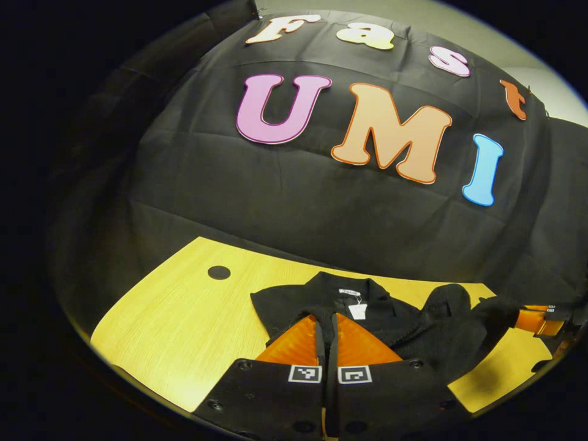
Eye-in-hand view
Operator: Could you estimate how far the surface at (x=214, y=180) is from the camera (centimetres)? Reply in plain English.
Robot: Relative to the camera, the surface at (x=214, y=180) sits at a depth of 59.2 cm.
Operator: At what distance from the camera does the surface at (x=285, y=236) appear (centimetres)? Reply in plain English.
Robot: The depth of the surface at (x=285, y=236) is 60.4 cm.
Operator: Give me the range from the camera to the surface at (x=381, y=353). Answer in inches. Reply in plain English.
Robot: In camera coordinates, the surface at (x=381, y=353) has a depth of 2.9 in.
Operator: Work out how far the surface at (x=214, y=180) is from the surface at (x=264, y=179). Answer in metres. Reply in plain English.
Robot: Measured in 3D, the distance from the surface at (x=214, y=180) to the surface at (x=264, y=179) is 0.178 m.
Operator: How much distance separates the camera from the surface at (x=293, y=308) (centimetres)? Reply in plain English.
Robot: From the viewpoint of this photo, the surface at (x=293, y=308) is 31.7 cm away.
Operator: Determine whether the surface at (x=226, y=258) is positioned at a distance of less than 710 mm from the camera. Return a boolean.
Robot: True
